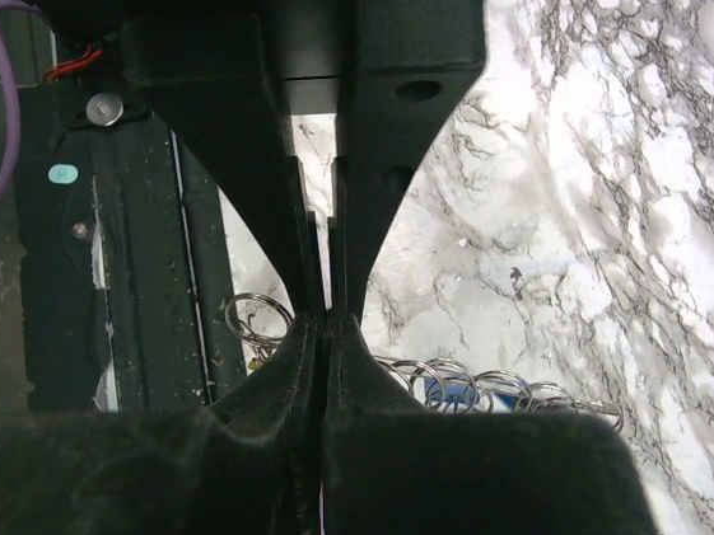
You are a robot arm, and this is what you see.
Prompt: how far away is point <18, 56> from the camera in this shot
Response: 41.2 centimetres

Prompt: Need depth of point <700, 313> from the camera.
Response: 36.9 centimetres

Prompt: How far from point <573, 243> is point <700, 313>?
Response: 10.5 centimetres

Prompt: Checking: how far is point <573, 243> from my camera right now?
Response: 38.0 centimetres

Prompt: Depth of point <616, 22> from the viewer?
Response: 42.4 centimetres

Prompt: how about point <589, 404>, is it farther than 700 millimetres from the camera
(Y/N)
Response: N

